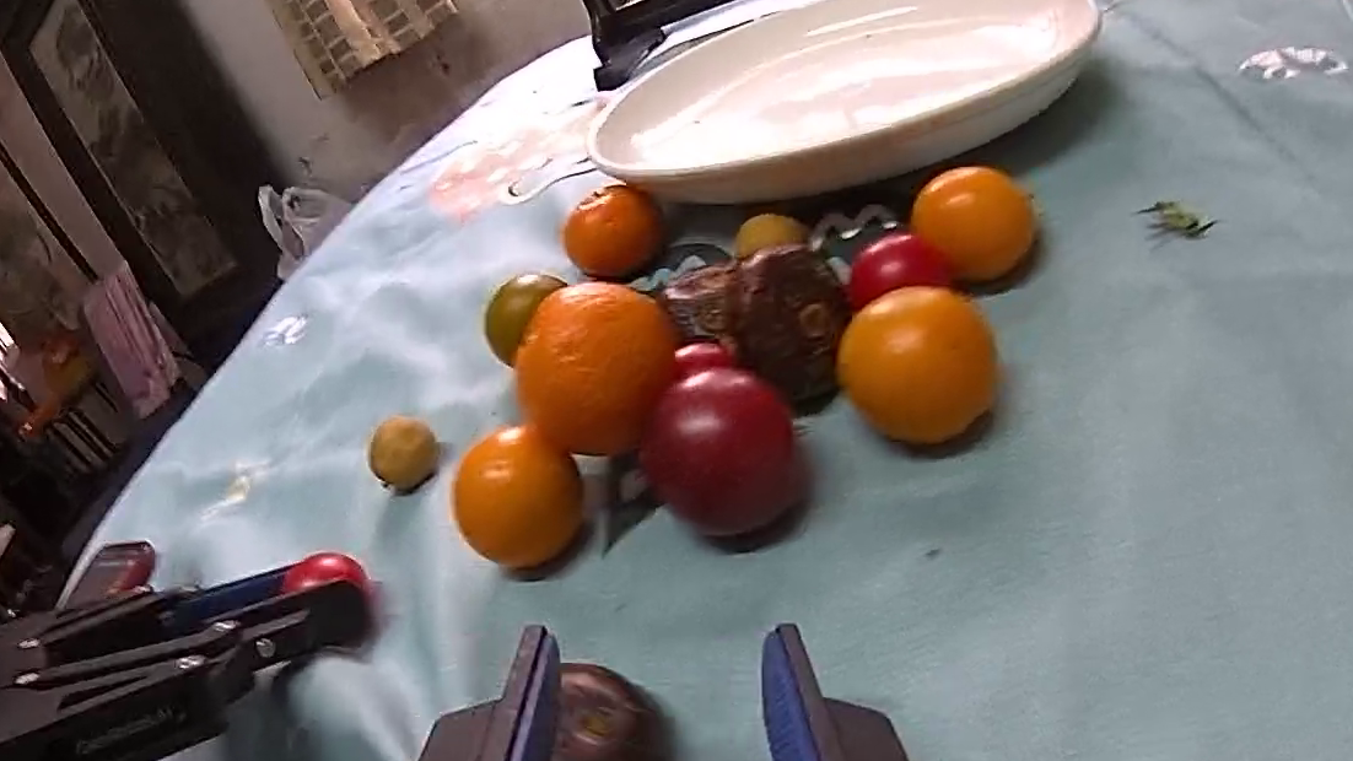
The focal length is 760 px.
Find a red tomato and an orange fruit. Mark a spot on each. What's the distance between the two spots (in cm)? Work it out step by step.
Red tomato: at (896, 263), depth ≈ 19.7 cm
Orange fruit: at (917, 357), depth ≈ 16.4 cm
Offset in the image plane ≈ 3.1 cm
Depth offset = 19.7 - 16.4 = 3.3 cm
Distance = √(offset in the image plane² + depth offset²) = √(3.1² + 3.3²) = 4.5 cm
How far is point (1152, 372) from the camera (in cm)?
15.5
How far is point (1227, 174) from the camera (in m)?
0.184
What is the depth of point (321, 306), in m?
0.483
